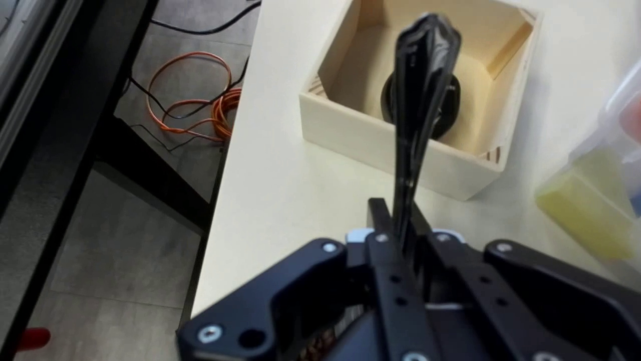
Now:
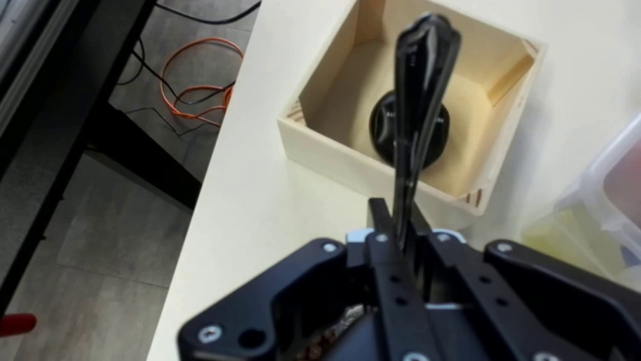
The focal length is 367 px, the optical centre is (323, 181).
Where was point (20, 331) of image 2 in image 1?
[36, 345]
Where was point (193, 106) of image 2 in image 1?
[182, 120]
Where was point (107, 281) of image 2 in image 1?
[105, 304]
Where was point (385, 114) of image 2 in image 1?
hidden
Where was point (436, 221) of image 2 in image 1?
[457, 183]
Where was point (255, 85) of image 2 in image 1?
[265, 74]
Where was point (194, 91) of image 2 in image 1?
[182, 105]
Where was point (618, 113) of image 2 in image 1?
[610, 78]
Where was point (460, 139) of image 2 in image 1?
[467, 112]
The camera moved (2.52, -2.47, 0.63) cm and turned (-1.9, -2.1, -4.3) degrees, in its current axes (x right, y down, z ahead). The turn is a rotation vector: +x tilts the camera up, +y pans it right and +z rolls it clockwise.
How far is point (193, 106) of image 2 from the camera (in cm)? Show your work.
Same point in image 1: (182, 120)
Lens distortion: small
Corrected for the turn = (182, 120) rotated by (1.9, 2.1, 4.3) degrees = (202, 98)
Parallax in x = 202 - 193 = 9 px, too small to triangulate
Depth by eye: about 123.4 cm
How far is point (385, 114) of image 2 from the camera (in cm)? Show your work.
Same point in image 1: hidden, so can't triangulate
Depth by eye: about 23.4 cm
